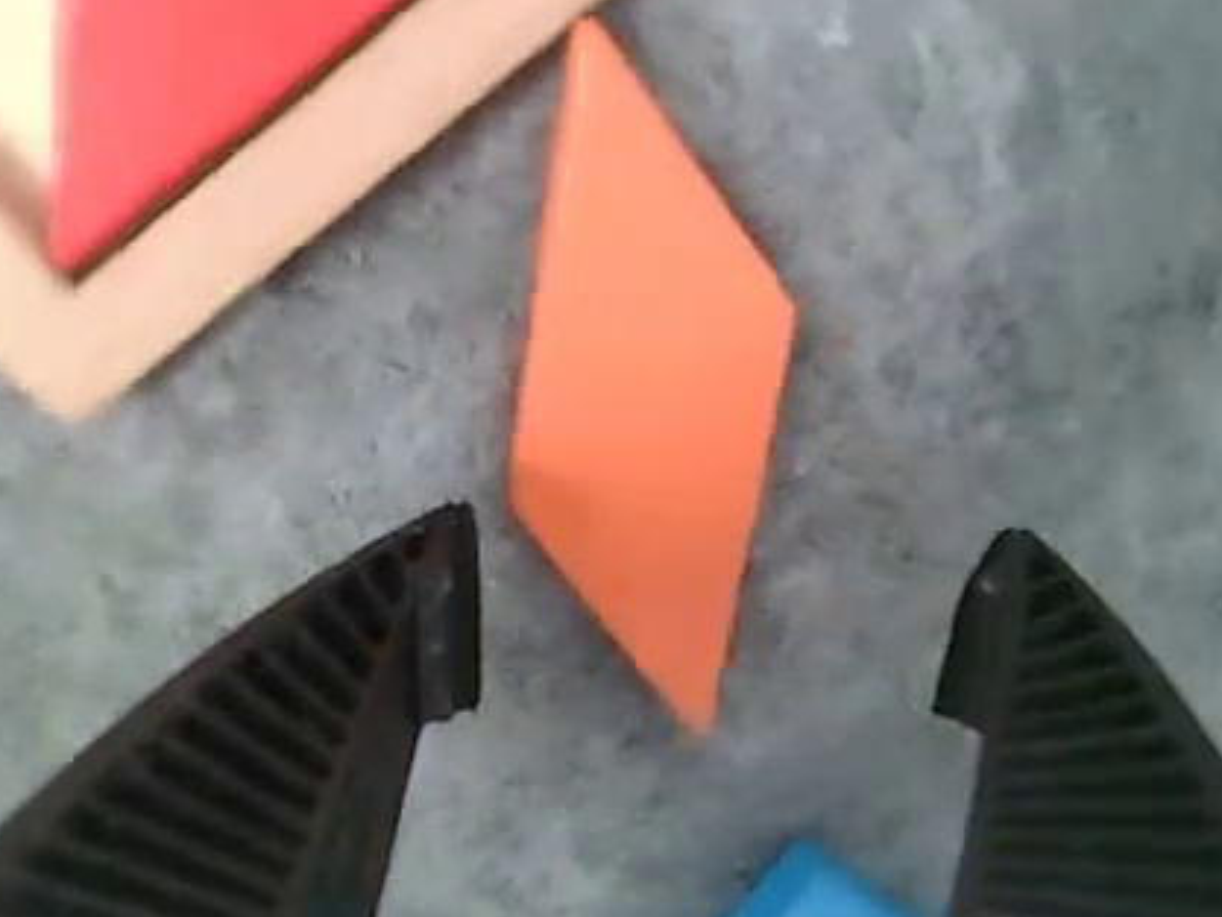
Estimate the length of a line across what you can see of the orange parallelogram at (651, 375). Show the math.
Physical size ≈ 2.7 cm
Edges: (523, 359), (782, 392)
Size in the image = √((782 - 523)² + (392 - 359)²) = 261 px
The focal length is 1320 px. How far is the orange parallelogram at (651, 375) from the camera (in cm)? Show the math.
Depth = focal length · physical size / size in the image = 1320 · 2.7 / 261 = 13.7 cm
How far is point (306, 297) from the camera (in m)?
0.133
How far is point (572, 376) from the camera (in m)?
0.130
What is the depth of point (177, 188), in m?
0.122
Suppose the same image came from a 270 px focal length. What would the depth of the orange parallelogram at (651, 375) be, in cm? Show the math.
Depth = focal length · physical size / size in the image = 270 · 2.7 / 261 = 2.8 cm
